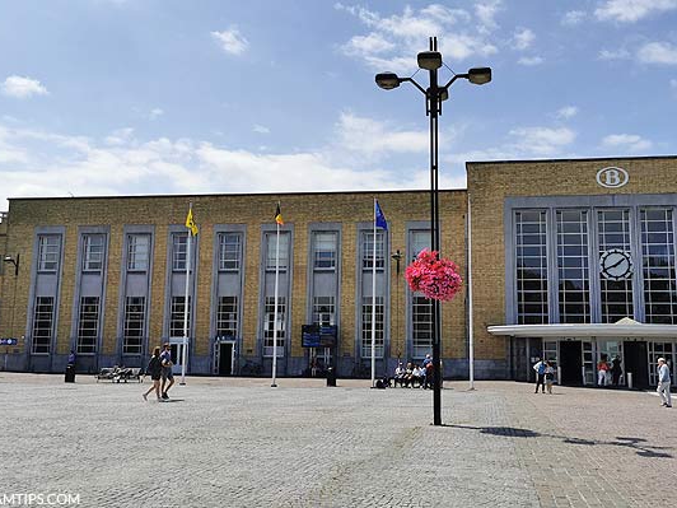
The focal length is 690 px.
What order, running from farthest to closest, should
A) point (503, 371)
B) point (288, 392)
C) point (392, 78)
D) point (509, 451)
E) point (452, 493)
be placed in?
point (503, 371), point (288, 392), point (392, 78), point (509, 451), point (452, 493)

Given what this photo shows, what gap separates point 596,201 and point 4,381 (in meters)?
30.8

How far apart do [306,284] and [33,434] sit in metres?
29.3

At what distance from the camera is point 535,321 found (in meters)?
36.7

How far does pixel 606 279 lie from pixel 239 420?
89.7 feet

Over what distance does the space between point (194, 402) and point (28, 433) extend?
8.00 metres

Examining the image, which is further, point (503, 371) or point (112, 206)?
point (112, 206)

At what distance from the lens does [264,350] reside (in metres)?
40.3

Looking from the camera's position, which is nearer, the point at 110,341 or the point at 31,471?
the point at 31,471

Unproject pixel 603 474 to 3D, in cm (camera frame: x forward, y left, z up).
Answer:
(874, -342, -284)

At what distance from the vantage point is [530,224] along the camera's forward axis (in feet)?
125

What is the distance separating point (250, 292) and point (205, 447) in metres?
30.9

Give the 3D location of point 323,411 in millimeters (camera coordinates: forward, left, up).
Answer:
(16937, 355, -3876)

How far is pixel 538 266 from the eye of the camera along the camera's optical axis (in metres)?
37.3

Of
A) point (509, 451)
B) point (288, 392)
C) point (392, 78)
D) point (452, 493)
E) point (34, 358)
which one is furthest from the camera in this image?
point (34, 358)

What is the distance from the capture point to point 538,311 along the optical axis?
3676 centimetres

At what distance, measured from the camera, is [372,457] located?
952cm

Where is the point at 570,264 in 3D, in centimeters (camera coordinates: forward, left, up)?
(3696, -1264, -55)

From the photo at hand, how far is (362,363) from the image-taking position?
129 ft

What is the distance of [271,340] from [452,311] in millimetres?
10672

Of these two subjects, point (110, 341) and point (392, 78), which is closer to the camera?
point (392, 78)

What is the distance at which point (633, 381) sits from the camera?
3286 centimetres

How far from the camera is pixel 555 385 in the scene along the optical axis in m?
33.4
